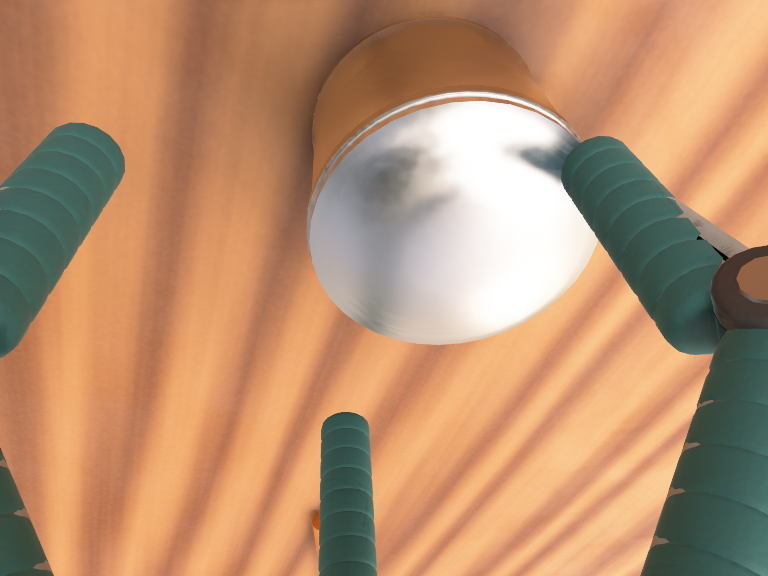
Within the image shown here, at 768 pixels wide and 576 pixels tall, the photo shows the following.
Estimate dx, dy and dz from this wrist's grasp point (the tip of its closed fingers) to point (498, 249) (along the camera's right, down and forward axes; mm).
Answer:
(34, -5, -3)

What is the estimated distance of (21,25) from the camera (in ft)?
0.471

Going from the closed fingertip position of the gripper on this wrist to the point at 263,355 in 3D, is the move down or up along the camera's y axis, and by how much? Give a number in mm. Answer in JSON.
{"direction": "down", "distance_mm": 30}

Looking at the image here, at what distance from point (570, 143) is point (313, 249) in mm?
58

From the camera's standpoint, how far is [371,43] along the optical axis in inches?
5.77

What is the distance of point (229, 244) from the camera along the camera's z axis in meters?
0.191

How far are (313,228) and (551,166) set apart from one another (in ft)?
0.168

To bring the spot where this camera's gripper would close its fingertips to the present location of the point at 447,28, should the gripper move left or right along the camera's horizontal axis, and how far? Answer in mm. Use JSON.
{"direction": "right", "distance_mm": 24}

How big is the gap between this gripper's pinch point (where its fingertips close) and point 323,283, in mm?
7

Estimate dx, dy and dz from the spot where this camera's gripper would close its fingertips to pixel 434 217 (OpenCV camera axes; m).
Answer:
(0.019, -0.011, -0.009)

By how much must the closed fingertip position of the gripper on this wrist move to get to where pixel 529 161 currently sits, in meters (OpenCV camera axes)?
(0.037, -0.022, -0.016)

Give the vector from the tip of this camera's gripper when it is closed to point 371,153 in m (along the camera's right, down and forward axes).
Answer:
(0.006, -0.023, -0.018)

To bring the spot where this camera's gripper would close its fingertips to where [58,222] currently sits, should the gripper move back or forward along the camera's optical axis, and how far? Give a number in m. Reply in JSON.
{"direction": "back", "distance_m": 0.046}

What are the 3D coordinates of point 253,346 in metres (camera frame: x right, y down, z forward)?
(-0.051, 0.023, 0.223)

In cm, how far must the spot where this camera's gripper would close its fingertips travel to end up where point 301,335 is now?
9.7

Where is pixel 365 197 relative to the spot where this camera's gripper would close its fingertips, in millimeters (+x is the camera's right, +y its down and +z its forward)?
(4, -15, -13)

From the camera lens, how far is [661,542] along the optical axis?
0.061 metres

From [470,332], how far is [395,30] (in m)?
0.080

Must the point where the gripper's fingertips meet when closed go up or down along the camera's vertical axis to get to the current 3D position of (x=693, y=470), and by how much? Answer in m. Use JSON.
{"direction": "down", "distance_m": 0.024}

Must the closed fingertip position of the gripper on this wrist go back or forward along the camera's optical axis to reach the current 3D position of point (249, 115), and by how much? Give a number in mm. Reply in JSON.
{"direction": "forward", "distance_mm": 33}
